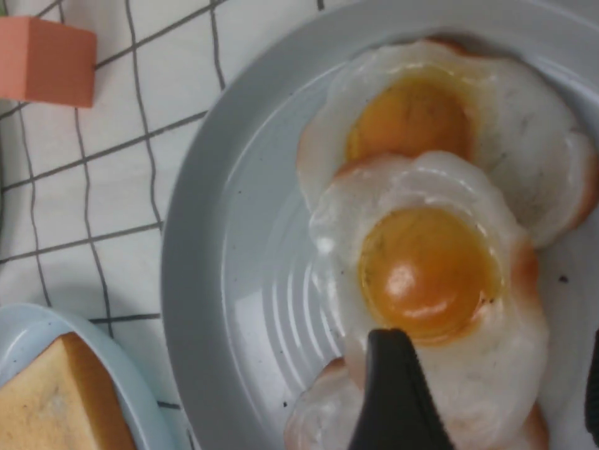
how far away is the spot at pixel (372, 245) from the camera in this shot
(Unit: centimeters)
16.8

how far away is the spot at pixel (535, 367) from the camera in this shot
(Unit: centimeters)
14.6

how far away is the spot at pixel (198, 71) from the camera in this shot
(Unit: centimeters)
23.0

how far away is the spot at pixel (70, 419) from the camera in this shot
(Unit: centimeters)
26.4

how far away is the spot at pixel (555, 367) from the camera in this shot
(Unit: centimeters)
15.7

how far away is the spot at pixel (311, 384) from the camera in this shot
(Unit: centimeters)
20.1

